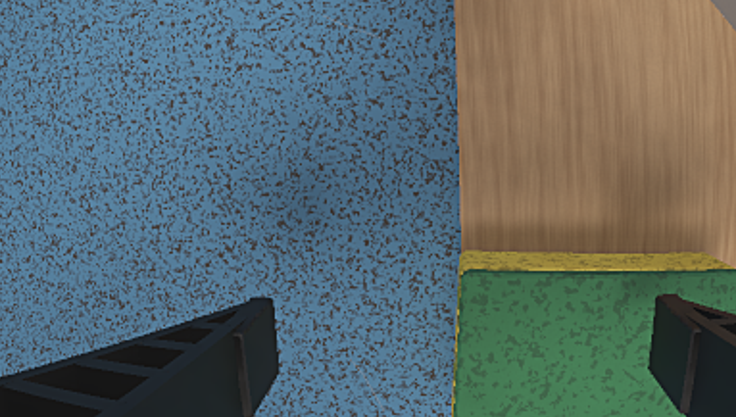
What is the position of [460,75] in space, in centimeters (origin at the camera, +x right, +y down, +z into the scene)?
(3.1, -4.4, 19.0)

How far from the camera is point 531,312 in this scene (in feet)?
0.545

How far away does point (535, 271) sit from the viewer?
0.168 metres

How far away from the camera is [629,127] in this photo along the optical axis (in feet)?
0.605

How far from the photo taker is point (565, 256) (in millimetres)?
187

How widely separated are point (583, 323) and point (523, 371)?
23 millimetres

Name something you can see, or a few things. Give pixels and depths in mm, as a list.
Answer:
- sponge [571, 346]: 166 mm

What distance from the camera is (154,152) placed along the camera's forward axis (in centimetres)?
21.1

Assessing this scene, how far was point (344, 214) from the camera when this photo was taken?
0.669 feet

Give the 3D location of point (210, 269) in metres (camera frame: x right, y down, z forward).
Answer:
(-0.059, 0.024, 0.214)

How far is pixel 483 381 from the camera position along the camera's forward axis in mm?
171

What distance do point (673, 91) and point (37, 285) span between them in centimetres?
26.6

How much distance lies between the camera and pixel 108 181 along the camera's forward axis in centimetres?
21.6
